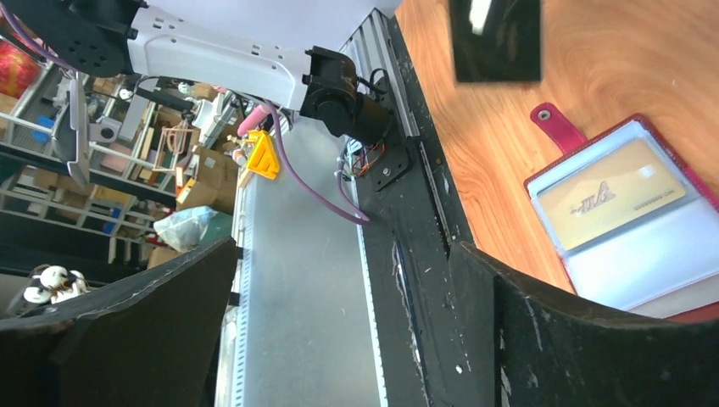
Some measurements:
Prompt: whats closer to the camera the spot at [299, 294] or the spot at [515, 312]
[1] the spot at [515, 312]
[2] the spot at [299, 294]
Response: [1] the spot at [515, 312]

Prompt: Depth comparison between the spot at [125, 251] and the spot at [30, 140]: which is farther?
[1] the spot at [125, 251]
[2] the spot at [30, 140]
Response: [1] the spot at [125, 251]

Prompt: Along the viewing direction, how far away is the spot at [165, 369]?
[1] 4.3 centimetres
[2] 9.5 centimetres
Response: [2] 9.5 centimetres

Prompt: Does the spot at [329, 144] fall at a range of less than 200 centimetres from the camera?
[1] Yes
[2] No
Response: [1] Yes

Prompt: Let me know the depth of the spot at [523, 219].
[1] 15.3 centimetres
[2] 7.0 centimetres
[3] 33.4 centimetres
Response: [3] 33.4 centimetres

